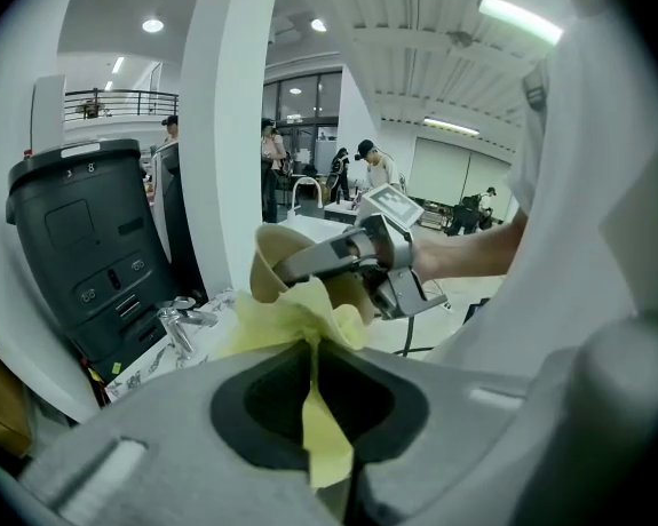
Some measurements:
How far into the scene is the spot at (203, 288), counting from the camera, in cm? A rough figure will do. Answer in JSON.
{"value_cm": 92}

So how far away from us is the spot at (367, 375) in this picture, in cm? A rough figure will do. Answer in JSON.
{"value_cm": 7}

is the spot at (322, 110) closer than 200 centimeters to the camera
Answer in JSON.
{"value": false}

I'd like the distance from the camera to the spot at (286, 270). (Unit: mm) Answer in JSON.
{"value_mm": 159}

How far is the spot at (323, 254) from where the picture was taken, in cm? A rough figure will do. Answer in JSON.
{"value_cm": 16}

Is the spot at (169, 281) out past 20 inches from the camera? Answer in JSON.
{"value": true}

